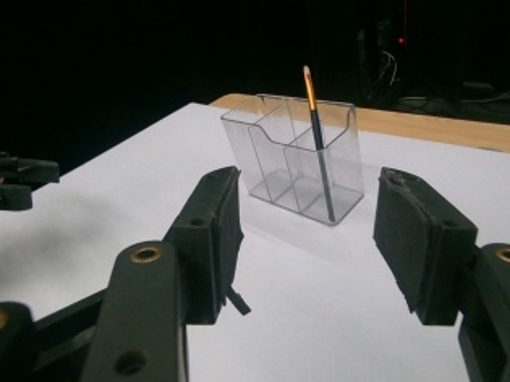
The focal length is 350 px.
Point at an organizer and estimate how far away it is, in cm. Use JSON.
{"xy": [303, 178], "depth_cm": 32.4}
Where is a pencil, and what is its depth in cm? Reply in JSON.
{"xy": [316, 127], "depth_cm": 33.3}
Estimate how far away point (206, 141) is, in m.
0.569
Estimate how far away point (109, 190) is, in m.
0.507
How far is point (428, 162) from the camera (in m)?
0.389
